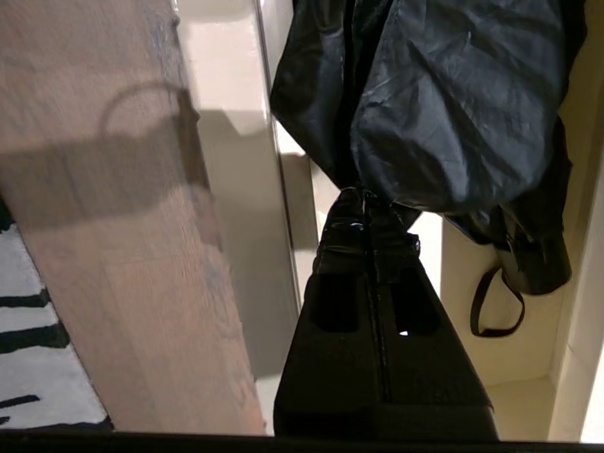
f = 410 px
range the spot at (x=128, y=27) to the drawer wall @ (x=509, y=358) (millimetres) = 507
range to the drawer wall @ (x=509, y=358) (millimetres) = 303
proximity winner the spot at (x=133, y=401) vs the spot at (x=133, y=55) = spot at (x=133, y=55)
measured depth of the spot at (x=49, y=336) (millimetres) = 605
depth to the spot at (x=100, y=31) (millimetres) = 462
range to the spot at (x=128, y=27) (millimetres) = 463
